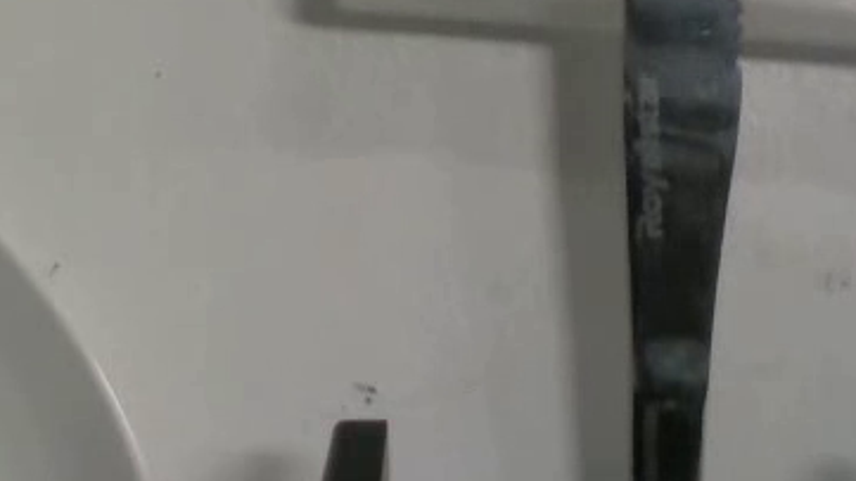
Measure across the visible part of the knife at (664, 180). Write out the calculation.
True size ≈ 1.4 cm
Endpoints: (627, 180), (729, 180)
Apparent size = 729 − 627 = 102 px
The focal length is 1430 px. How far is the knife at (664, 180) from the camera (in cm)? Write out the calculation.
Depth = focal length × true size ÷ apparent size = 1430 × 1.4 ÷ 102 = 19.6 cm
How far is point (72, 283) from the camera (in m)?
0.208
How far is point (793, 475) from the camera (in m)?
0.217
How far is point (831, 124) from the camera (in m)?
0.223
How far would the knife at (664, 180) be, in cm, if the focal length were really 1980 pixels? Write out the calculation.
Depth = focal length × true size ÷ apparent size = 1980 × 1.4 ÷ 102 = 27.2 cm
